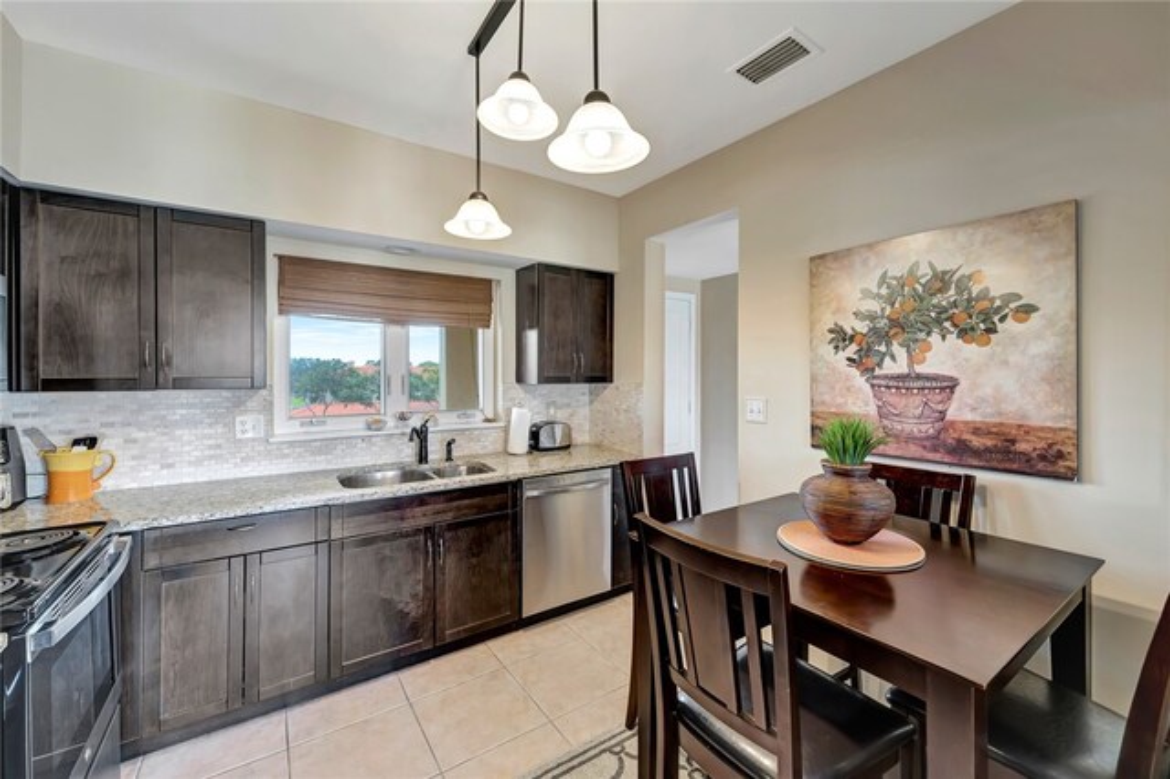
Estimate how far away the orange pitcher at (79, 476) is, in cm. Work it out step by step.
Edge pixels: (42, 461), (116, 461)
Actual span ≈ 30.0 cm
Span in the image = 116 - 42 = 74 px
Focal length ≈ 480 px
Distance = focal length × actual span / span in the image = 480 × 30.0 / 74 = 194.6 cm
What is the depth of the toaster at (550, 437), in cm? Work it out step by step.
Edge pixels: (529, 435), (572, 435)
Actual span ≈ 29.6 cm
Span in the image = 572 - 529 = 43 px
Distance = focal length × actual span / span in the image = 480 × 29.6 / 43 = 330.4 cm
